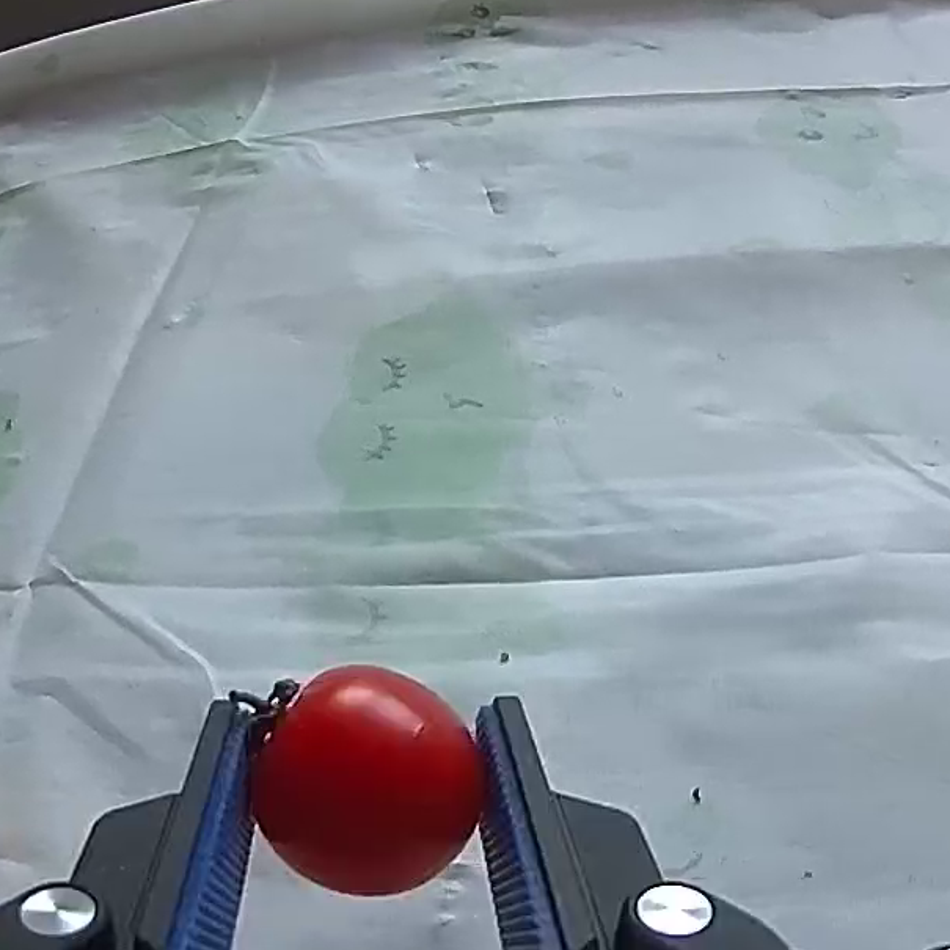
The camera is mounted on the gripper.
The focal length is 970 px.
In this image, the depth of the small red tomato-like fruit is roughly 11 cm.
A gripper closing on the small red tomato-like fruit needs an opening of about 3 cm.
